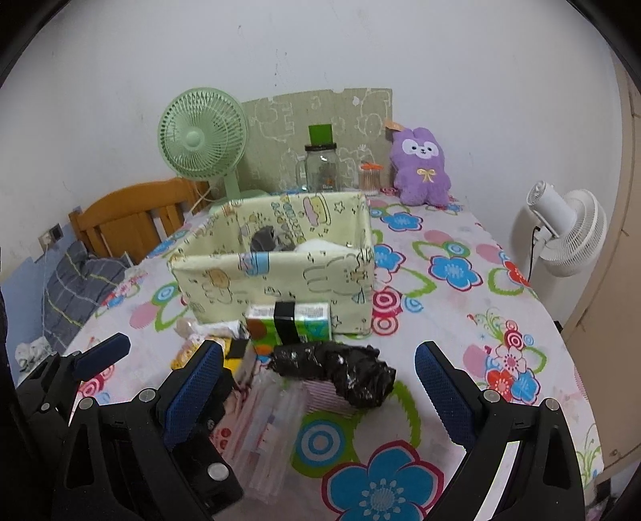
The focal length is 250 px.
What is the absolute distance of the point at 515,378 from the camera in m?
0.166

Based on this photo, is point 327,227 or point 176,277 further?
point 327,227

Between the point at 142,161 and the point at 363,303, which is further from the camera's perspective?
the point at 142,161

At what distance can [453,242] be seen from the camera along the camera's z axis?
374mm

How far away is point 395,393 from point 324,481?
94 mm

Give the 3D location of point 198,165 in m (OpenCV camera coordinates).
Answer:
(-0.257, -0.232, 0.445)

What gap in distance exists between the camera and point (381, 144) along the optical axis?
1.905 feet

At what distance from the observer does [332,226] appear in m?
0.328

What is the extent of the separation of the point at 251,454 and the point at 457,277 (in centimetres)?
31.3

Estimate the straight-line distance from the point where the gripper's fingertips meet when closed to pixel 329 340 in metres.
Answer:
0.083

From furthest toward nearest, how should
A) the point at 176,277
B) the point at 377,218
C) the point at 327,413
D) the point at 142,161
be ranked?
the point at 142,161 → the point at 377,218 → the point at 176,277 → the point at 327,413

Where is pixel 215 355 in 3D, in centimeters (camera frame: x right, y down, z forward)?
(-4.7, 3.7, 10.2)

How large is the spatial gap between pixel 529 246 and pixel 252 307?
37.87 inches

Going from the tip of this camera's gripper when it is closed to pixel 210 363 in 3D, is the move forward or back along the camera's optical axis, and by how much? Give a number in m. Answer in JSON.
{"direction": "back", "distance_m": 0.033}

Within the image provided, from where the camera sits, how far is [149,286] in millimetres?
355

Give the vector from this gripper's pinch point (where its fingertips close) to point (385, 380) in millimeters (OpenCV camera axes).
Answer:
(50, 45, 44)

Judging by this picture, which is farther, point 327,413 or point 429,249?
point 429,249

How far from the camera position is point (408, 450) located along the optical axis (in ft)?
0.465

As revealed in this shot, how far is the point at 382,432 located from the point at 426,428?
1.42 inches

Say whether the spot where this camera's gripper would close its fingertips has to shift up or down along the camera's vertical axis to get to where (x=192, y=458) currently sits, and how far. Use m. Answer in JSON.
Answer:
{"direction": "down", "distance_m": 0.031}

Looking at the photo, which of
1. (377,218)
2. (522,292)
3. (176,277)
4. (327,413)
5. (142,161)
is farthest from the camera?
(142,161)

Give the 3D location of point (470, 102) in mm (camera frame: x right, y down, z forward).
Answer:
(414, -470, 456)

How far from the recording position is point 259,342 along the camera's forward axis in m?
0.218

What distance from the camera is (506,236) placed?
2.174ft

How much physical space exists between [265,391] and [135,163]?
0.925 meters

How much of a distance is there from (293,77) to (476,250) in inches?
23.49

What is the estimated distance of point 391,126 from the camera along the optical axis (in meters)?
0.528
